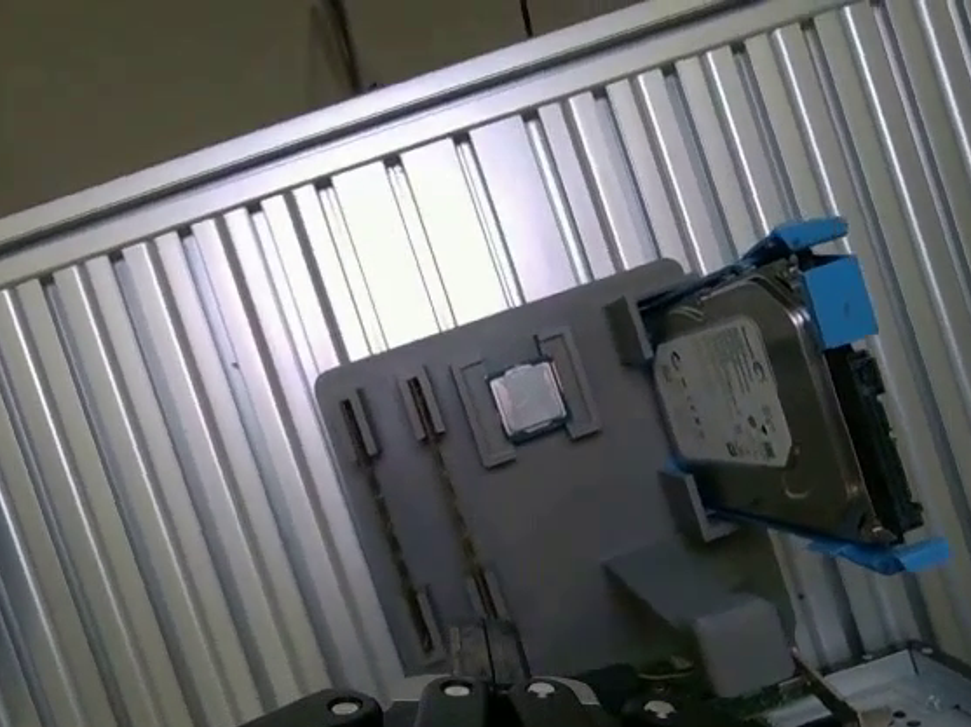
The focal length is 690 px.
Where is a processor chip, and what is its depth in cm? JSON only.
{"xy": [529, 398], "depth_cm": 35.1}
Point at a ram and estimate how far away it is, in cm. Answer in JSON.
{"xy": [387, 522], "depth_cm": 36.2}
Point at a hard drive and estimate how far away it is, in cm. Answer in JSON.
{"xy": [755, 410], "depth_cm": 26.5}
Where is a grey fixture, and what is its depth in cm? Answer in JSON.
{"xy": [572, 525], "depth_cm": 36.4}
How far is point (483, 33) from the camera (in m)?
0.391
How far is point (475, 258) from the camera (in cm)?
36.7
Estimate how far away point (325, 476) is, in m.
0.370
